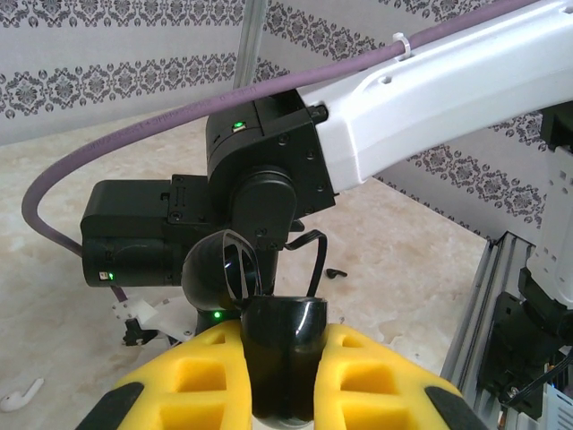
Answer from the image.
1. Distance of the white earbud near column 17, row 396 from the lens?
I'd say 30.2 cm.
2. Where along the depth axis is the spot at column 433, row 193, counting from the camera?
Its depth is about 78.4 cm.
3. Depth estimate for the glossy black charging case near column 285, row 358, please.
About 7.4 cm from the camera.
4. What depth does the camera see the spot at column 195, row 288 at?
8.6 cm, roughly.
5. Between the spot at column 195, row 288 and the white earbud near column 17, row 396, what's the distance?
It comes to 33.0 cm.
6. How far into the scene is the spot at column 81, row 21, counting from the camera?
57.1 cm from the camera.
